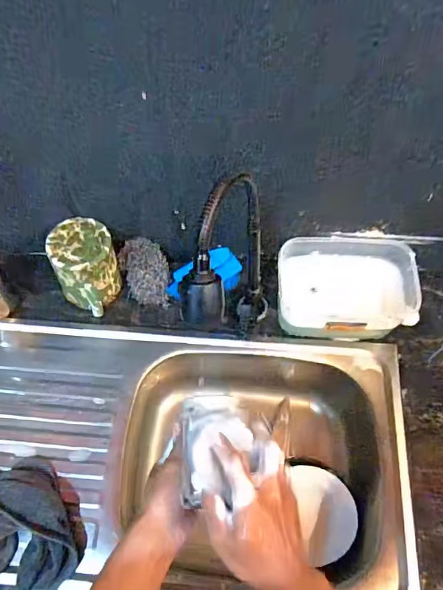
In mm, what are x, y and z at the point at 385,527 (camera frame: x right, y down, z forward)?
(226, 321, 558)

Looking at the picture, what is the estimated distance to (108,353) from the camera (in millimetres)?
703

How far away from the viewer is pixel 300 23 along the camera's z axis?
0.64 meters

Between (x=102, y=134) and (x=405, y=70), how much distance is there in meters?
0.41

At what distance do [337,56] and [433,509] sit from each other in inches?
23.79

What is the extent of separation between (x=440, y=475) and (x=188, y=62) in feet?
2.17

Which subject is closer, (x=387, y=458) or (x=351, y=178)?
(x=387, y=458)

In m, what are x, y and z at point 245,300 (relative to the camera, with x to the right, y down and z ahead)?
(0.037, 0.016, 0.724)

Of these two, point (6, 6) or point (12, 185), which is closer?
point (6, 6)

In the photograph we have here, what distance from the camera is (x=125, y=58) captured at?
2.229ft

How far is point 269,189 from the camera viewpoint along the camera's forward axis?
2.345 ft

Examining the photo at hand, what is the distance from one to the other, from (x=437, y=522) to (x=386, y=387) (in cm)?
19.9

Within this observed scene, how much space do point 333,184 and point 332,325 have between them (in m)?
0.20

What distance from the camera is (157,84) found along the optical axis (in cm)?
68.9

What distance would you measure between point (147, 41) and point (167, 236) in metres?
0.25

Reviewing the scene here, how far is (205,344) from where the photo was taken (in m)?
0.72

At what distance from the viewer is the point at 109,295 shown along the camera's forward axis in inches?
28.71

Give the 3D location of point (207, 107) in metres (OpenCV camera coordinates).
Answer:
(-0.024, -0.248, 0.685)

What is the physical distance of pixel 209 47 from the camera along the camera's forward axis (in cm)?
65.9

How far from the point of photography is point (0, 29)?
644mm
